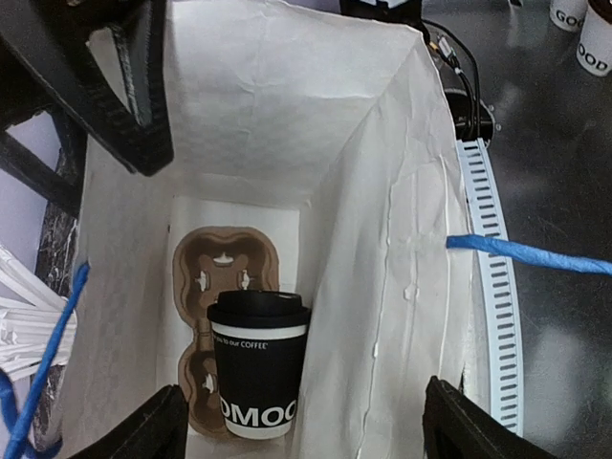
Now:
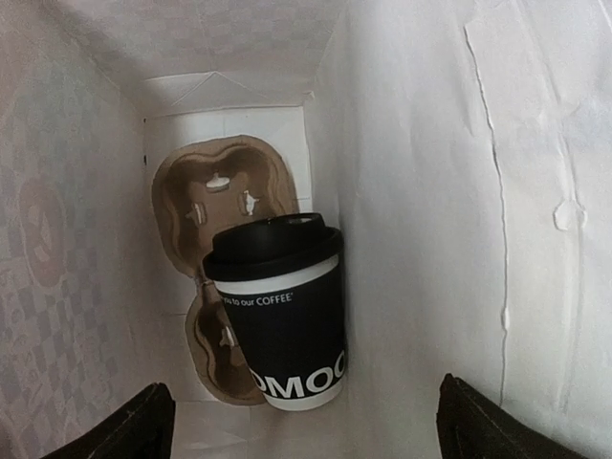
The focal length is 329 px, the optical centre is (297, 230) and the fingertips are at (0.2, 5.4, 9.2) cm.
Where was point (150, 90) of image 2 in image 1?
[188, 179]
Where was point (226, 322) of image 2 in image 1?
[210, 370]
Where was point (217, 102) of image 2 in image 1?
[235, 197]
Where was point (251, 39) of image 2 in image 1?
[274, 164]
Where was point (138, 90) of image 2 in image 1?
[179, 178]
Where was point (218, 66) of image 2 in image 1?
[244, 174]
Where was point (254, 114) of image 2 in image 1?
[262, 211]
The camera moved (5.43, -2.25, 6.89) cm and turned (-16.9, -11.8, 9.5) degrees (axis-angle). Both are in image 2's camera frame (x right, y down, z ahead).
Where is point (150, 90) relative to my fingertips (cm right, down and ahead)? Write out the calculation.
In image 1: (188, 179)
Lens distortion: too large to triangulate
Estimated depth ~ 21.9 cm
Right of the camera ~ -11.3 cm
Down from the camera ~ -10.8 cm
Offset = (right, down, depth) - fingertips = (-11.3, -10.8, 21.9) - (0.2, 5.4, 9.2) = (-11.5, -16.2, 12.7) cm
Between the fingers? no
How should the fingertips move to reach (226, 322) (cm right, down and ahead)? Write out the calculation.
In image 1: (210, 370)
Lens distortion: noticeable, but triangulation still works here
With the camera's turn undone = (210, 370) rotated by (16.9, 11.8, -9.5) degrees = (298, 269)
Shift in x = 298 - 226 = 72 px
Pixels from centre = 298 - 297 = 1 px
Depth = (focal length * move right - pixels from centre * move ahead) / shift = (329 * 5.43 - 1 * 6.89) / 72 = (1786.47 - 6.89) / 72 = 1779.58 / 72 = 24.7 cm
Right of the camera ~ -5.6 cm
Down from the camera ~ 7.2 cm
Offset = (right, down, depth) - fingertips = (-5.6, 7.2, 24.7) - (0.2, 5.4, 9.2) = (-5.8, 1.8, 15.5) cm
Between the fingers? no
